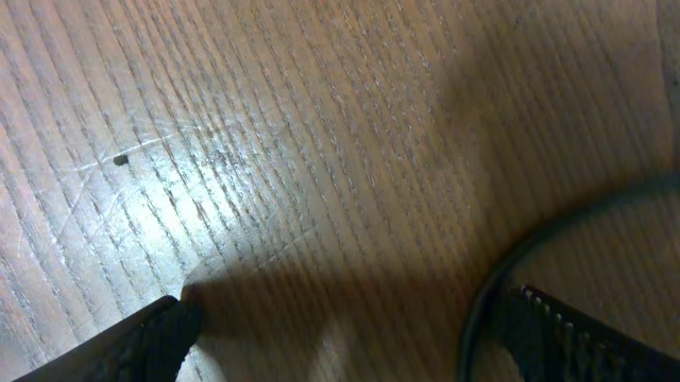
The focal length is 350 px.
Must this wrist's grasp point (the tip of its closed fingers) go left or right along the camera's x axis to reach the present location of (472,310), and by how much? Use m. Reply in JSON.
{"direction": "right", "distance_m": 0.037}

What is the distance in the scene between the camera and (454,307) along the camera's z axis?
0.317ft

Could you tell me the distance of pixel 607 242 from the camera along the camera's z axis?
0.095m

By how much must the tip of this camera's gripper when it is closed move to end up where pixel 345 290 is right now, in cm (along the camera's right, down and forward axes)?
(0.2, -0.6, 0.1)

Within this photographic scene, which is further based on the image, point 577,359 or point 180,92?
point 180,92

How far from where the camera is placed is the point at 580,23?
0.091m

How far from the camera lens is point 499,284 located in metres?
0.096

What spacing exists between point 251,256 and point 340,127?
0.142ft

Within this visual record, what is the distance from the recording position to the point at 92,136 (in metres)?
0.094

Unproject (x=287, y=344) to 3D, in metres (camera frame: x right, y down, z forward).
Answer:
(-0.016, 0.044, 0.098)

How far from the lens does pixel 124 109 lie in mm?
94

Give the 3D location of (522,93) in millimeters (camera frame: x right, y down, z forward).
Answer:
(48, -26, 93)

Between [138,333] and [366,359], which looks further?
[366,359]

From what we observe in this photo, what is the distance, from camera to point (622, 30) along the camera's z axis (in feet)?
0.300

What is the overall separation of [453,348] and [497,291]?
2.1cm

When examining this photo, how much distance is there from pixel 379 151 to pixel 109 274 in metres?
0.083

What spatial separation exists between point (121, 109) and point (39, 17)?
0.032 m

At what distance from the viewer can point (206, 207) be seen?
95 millimetres

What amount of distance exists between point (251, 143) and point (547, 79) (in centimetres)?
8.2

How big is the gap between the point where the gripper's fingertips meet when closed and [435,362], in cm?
3.1

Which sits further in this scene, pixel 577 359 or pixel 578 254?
pixel 578 254

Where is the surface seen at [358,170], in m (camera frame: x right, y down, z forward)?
(0.004, -0.006, 0.094)

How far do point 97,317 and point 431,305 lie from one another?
0.313ft

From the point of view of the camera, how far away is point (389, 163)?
94mm
